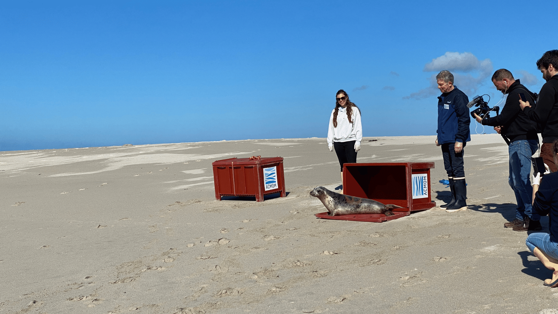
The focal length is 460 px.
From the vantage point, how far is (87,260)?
5.42 metres

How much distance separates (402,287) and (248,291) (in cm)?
131

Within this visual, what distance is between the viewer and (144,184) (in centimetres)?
1281

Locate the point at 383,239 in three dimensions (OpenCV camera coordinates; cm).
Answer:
(126, 99, 558)

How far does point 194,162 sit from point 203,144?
15.6m

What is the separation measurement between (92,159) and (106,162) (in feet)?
7.98

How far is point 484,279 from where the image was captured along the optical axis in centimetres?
386

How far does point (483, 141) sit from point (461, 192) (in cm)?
2319

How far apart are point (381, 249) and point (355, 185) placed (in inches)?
129

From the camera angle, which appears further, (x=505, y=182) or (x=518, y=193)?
(x=505, y=182)

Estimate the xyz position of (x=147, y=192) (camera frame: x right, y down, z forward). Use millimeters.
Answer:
(-3144, 860, 11070)

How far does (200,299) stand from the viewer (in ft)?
12.7

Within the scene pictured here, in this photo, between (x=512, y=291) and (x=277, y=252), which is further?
(x=277, y=252)

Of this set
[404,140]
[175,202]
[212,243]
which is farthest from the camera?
[404,140]

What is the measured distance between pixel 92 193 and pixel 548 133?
993 cm

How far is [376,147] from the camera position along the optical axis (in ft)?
83.3

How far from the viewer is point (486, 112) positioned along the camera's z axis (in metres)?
5.85

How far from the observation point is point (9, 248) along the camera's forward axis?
20.1 ft

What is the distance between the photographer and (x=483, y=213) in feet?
21.4

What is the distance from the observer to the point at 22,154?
30234 millimetres

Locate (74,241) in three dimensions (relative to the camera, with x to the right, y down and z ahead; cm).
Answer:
(-283, 117, 640)

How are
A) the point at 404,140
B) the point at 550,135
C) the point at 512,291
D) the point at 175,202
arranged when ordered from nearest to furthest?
the point at 512,291 < the point at 550,135 < the point at 175,202 < the point at 404,140

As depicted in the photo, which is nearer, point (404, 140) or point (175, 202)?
point (175, 202)
